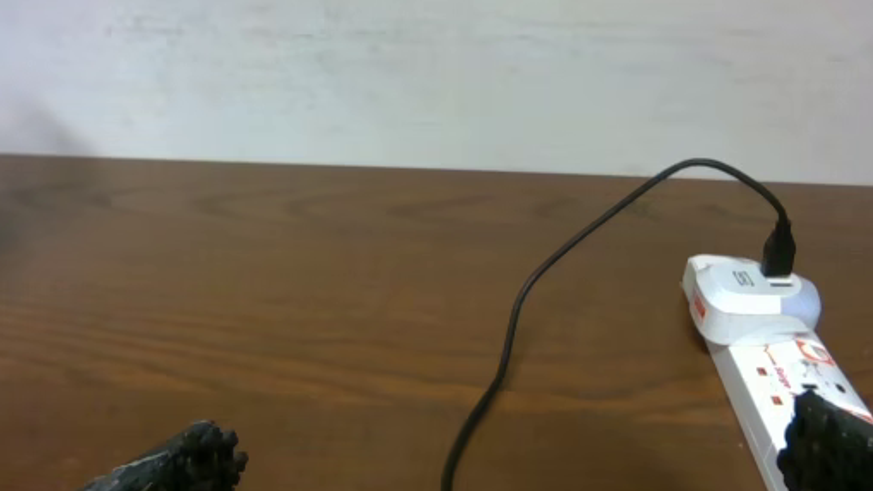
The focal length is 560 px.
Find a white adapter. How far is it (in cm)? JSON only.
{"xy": [753, 311], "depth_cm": 32.2}
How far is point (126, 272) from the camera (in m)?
0.443
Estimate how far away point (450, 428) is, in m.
0.310
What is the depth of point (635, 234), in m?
0.503
